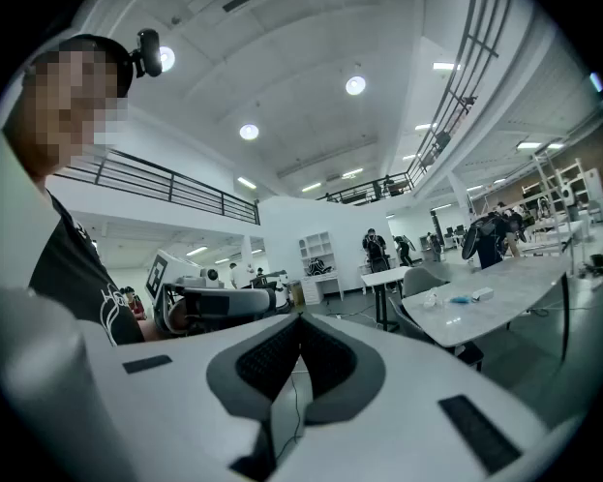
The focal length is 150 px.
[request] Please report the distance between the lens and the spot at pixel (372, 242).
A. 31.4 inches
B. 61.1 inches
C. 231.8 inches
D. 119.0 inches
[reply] D.
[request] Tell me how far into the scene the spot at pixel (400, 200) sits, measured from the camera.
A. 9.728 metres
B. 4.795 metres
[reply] B.
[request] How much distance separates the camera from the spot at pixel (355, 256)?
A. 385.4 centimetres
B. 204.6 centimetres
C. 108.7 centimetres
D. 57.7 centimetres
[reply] A.
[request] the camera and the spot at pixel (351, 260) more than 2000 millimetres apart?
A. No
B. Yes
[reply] B.
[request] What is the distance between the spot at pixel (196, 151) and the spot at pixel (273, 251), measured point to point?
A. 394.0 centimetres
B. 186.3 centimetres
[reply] A.
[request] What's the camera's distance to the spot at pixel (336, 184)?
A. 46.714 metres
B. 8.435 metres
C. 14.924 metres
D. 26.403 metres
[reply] B.
